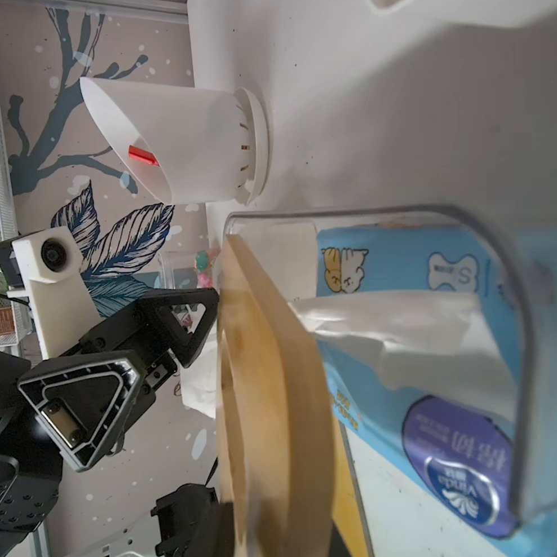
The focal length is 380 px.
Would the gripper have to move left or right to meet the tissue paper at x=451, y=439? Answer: right
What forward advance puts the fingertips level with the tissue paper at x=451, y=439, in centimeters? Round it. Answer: 4cm
